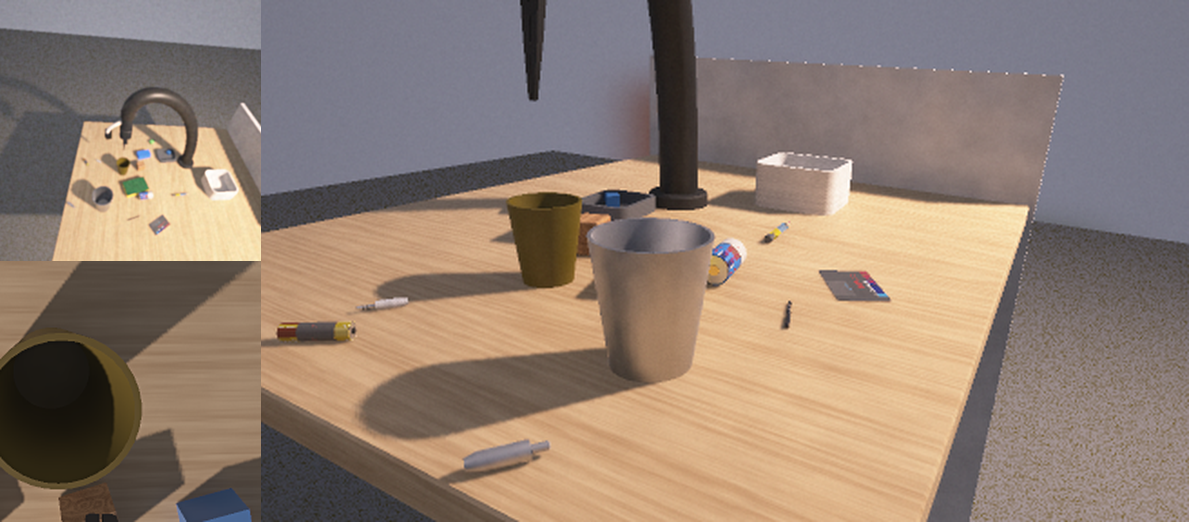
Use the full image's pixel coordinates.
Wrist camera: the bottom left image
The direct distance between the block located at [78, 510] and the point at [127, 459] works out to two inches.
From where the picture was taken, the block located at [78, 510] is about eleven inches away.
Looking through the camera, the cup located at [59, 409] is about eleven inches away.
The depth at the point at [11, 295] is eleven inches.
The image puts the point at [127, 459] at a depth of twelve inches.
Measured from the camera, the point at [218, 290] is twelve inches away.
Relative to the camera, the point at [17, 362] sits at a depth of eleven inches.
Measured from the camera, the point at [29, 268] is eleven inches away.
